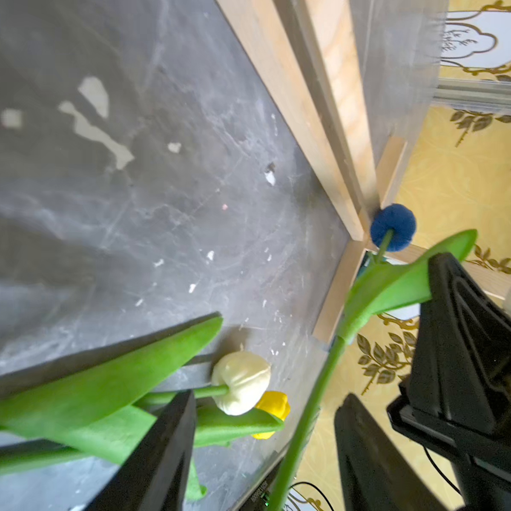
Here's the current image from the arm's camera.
Should the TCP slide left or right to align with the cream flower near (240, 369)?
left

Determine the left-right offset of the yellow flower near (274, 403) from the fingertips.
right by 1.1 centimetres

find the forward offset of the yellow flower near (274, 403) from the fingertips along the approach axis
~9.5 centimetres

